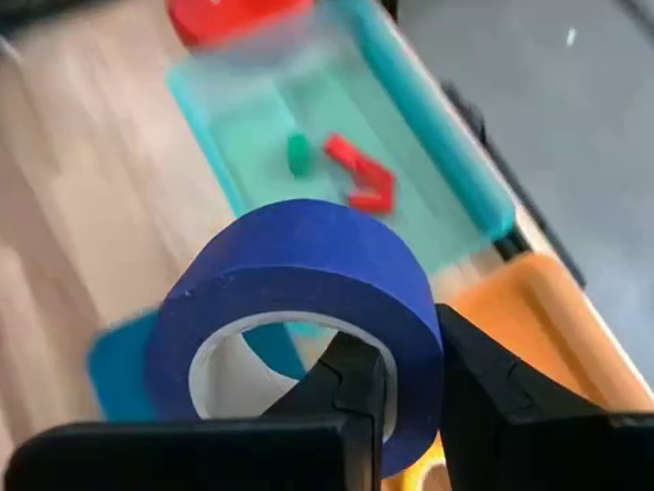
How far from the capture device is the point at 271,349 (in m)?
0.35

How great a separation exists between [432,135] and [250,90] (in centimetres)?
18.4

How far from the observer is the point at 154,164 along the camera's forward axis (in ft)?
1.38

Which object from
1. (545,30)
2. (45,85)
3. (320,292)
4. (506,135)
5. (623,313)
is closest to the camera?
(320,292)

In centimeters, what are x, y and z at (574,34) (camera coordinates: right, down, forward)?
(87.9, -74.9, 148.3)

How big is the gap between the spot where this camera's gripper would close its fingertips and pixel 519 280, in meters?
0.26

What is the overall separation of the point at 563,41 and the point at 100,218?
1642 millimetres

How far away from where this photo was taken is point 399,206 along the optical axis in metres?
0.39

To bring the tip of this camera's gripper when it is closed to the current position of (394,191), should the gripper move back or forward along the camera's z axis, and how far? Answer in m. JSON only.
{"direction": "forward", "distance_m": 0.286}

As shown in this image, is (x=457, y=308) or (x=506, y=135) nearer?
(x=457, y=308)

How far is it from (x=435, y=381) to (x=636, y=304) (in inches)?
54.66

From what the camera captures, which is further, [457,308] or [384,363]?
[457,308]

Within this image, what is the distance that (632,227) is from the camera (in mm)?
1239

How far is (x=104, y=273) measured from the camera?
391mm

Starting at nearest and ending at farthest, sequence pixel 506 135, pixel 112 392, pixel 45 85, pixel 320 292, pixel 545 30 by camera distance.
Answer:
1. pixel 320 292
2. pixel 112 392
3. pixel 45 85
4. pixel 506 135
5. pixel 545 30

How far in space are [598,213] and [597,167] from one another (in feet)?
0.53

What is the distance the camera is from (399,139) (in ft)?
1.35

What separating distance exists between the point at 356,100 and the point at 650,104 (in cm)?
145.0

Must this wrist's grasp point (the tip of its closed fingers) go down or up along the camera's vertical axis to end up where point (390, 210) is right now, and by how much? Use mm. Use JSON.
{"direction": "up", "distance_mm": 49}

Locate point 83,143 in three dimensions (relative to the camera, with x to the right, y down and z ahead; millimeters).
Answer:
(-226, -95, 432)

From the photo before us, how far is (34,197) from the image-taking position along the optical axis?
1.368 ft

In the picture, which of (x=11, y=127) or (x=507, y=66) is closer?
(x=11, y=127)

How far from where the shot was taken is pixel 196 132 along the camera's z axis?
1.180ft

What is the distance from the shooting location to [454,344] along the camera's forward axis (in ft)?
0.26

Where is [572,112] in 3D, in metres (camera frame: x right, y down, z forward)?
(0.810, -0.438, 1.378)

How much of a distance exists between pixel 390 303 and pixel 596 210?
1440 millimetres

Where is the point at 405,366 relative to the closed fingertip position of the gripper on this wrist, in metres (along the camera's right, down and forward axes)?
(-0.006, 0.003, -0.028)
